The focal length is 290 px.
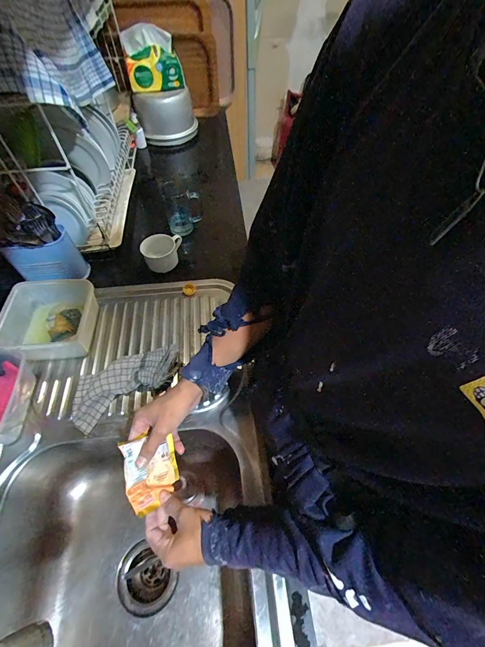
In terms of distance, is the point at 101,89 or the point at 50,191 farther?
the point at 101,89

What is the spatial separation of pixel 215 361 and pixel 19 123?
1.891 feet

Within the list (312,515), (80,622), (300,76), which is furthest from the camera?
(300,76)

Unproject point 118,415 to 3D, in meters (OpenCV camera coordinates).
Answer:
(-0.239, 0.179, 0.563)

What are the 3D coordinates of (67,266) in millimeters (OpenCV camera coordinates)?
(-442, -144, 733)

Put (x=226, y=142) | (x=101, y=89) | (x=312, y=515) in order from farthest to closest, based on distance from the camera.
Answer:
(x=226, y=142) > (x=101, y=89) > (x=312, y=515)

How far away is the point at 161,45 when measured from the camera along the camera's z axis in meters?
0.970

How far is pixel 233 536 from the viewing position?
1.192ft

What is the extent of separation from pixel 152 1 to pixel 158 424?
1.496 meters

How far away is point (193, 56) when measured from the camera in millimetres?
1090

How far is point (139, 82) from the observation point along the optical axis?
3.321 feet

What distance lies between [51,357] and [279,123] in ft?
8.401

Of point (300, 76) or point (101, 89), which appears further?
point (300, 76)

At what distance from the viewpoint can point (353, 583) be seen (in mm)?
281

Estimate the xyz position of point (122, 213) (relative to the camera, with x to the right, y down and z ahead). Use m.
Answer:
(-0.361, -0.331, 0.876)

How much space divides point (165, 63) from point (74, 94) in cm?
51.6

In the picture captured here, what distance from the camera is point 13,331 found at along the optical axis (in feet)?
1.990

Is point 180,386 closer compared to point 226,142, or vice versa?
point 180,386

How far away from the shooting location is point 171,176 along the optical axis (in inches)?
45.33

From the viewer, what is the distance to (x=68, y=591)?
0.568 metres

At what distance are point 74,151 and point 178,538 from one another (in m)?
0.864

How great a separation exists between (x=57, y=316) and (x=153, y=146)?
2.810 ft

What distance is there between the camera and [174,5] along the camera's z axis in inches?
44.41
